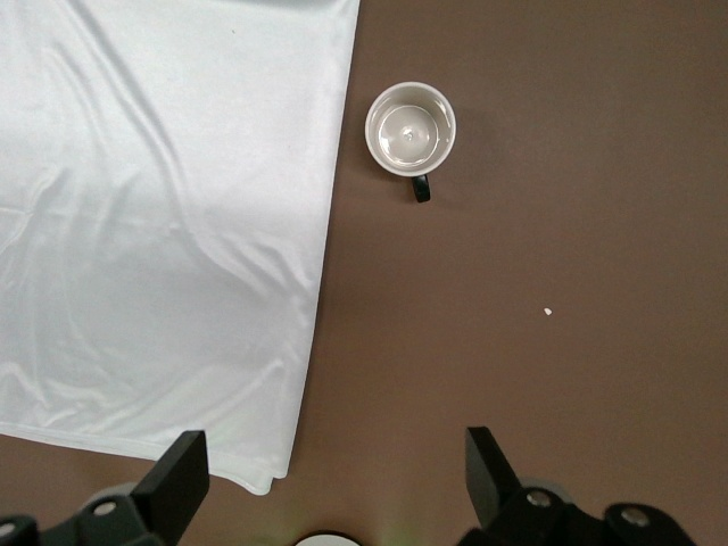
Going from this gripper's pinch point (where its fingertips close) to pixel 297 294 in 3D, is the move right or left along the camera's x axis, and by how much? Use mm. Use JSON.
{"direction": "left", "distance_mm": 83}

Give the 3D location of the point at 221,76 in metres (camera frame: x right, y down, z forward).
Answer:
(-0.180, -0.244, 0.540)

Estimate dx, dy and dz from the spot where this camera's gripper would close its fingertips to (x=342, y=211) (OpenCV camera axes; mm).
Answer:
(-20, -142, 403)

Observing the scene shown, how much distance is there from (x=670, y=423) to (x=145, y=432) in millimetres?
756

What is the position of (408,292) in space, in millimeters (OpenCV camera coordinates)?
(56, 24, 583)

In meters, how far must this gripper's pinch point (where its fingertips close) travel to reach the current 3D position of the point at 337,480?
0.556

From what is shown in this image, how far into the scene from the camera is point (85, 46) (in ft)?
1.778

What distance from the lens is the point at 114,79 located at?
54.8 centimetres

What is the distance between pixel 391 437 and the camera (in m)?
0.634

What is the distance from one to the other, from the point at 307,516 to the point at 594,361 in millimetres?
483

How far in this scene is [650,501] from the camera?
24.45 inches

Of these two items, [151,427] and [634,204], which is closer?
[634,204]

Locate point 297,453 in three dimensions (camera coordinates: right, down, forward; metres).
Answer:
(-0.103, 0.266, 0.654)

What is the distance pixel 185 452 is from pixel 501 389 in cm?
53.8

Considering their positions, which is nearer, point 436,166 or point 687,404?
point 436,166

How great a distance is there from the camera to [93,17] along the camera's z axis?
53.4 centimetres

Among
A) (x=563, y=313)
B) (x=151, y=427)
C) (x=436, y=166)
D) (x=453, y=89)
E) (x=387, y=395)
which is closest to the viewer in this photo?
(x=436, y=166)

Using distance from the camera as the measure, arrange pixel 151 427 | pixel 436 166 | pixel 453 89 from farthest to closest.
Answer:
1. pixel 151 427
2. pixel 453 89
3. pixel 436 166

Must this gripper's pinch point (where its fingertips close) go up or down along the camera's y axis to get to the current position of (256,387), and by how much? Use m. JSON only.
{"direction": "down", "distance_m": 0.102}

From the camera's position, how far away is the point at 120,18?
532 millimetres

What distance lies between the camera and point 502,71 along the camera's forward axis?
513mm

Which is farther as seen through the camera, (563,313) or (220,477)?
(220,477)

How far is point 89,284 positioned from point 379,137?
1.489 ft

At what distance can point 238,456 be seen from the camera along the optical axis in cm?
66.2

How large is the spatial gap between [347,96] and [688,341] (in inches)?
21.12

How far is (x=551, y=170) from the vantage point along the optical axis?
0.532 metres

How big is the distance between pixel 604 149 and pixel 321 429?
0.527 metres
